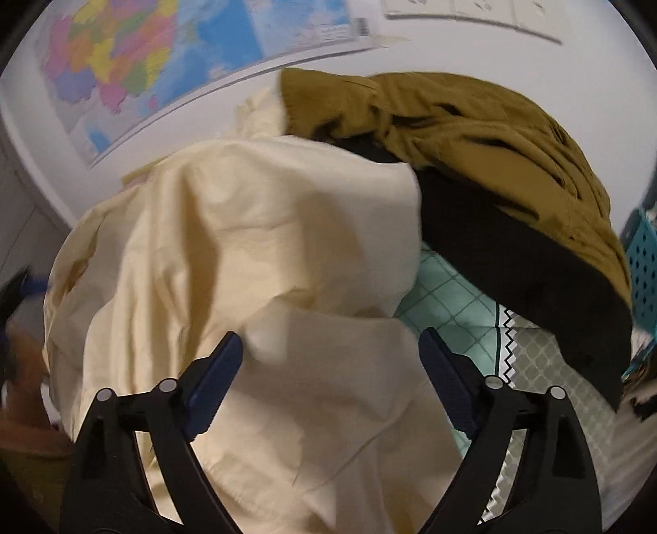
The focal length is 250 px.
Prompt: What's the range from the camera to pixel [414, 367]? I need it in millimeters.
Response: 127 mm

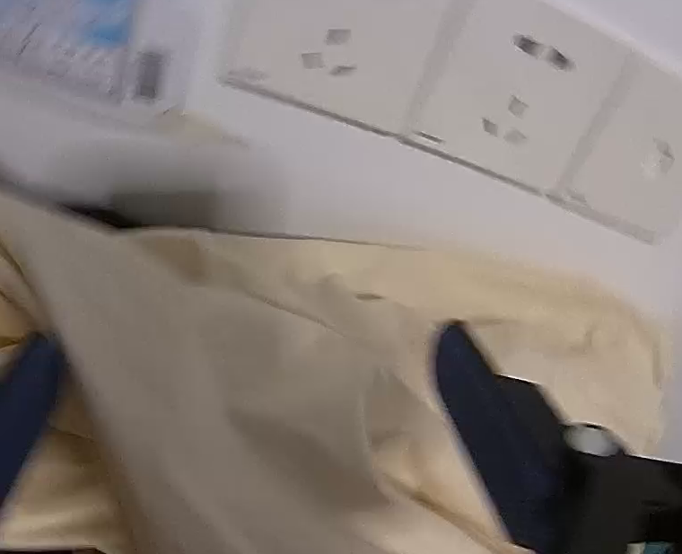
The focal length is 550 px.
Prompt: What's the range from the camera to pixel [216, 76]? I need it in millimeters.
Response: 232 mm

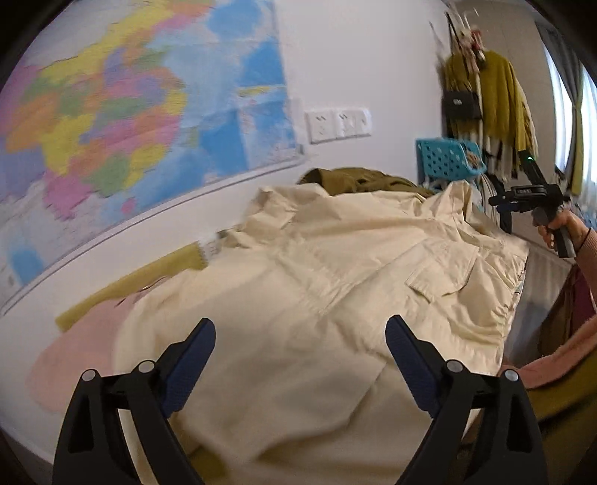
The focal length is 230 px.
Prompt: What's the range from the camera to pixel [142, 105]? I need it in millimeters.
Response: 292 mm

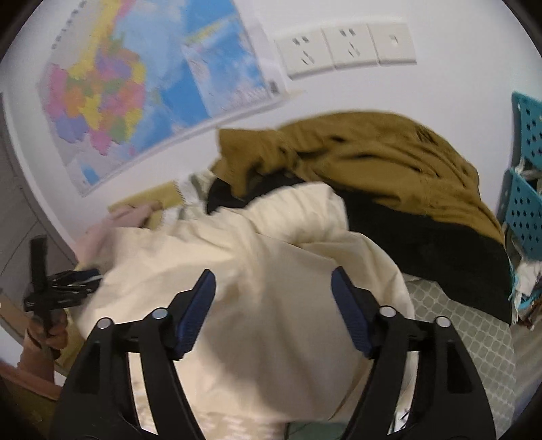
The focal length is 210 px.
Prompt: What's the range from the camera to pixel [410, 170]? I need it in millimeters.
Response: 175 mm

